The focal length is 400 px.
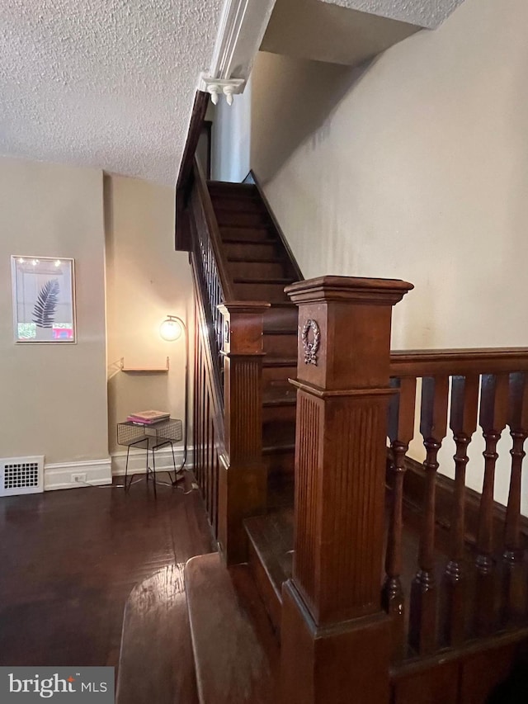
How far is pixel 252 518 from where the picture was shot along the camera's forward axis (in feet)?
5.53

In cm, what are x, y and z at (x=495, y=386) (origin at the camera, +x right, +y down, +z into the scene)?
(65, 10, 113)

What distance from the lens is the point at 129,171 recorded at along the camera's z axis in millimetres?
3297

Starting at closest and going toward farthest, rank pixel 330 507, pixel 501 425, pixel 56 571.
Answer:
pixel 330 507 < pixel 501 425 < pixel 56 571

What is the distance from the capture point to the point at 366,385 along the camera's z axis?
876 mm

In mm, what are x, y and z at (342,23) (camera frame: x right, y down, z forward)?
(387, -1614, 1969)

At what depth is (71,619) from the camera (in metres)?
1.83

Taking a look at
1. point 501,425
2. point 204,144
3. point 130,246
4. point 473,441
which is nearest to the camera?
point 501,425

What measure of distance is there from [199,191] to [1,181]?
1537 mm

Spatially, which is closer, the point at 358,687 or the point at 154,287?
the point at 358,687

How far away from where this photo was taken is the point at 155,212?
142 inches

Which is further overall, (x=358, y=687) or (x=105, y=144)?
(x=105, y=144)

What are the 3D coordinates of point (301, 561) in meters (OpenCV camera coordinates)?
(0.09, 0.51, 0.98)

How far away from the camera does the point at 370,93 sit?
7.25ft

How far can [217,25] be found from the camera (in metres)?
1.64

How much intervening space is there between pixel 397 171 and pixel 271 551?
5.92ft

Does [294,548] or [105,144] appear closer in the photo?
[294,548]

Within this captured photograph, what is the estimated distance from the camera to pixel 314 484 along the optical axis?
2.98 feet

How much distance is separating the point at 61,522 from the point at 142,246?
2299 millimetres

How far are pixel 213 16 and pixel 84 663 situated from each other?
261 cm

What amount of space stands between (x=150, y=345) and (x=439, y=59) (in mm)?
2911

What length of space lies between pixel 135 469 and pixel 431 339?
2850 millimetres

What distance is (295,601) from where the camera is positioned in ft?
3.23
